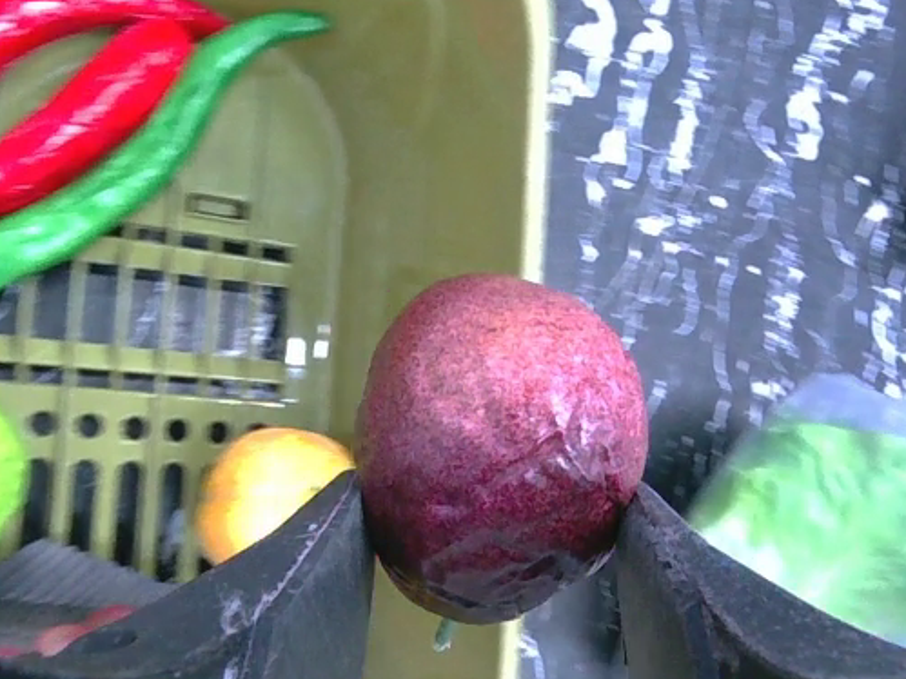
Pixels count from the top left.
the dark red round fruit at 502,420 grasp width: 4.6 cm
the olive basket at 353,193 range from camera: 33.6 cm
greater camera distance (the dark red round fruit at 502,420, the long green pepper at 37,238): The long green pepper
